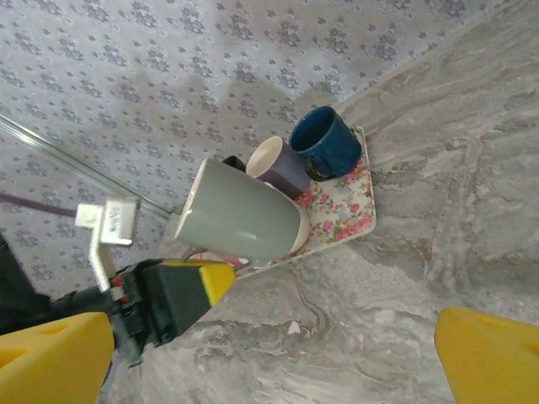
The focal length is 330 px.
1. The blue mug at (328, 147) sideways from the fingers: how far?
right 0.085 m
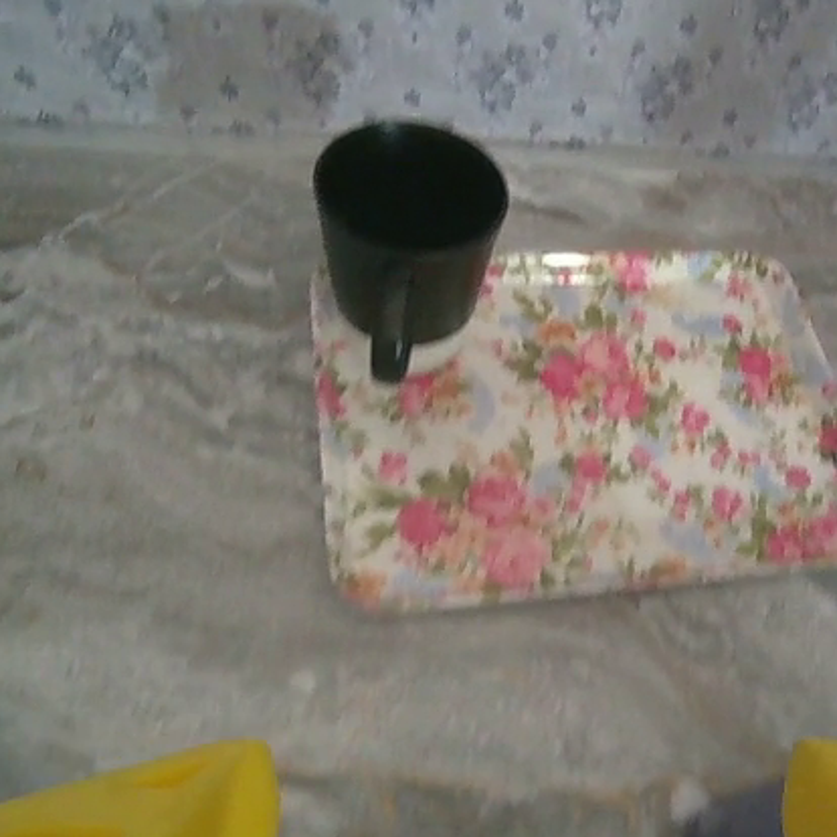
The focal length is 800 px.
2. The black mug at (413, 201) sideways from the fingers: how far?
left 0.058 m
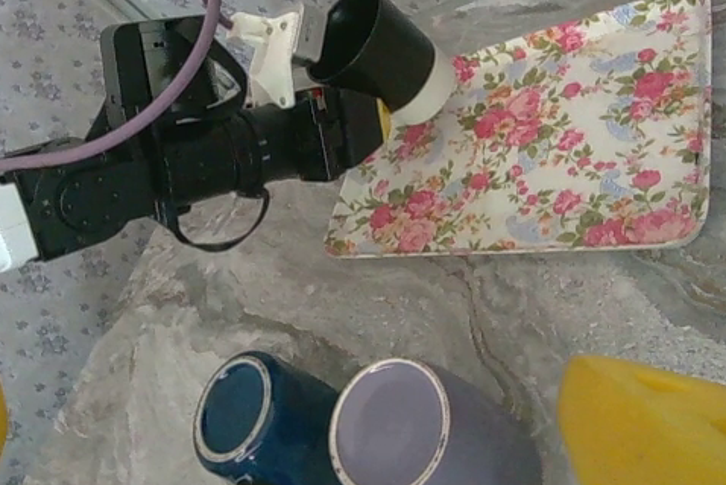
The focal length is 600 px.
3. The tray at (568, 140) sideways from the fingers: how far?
right 0.214 m
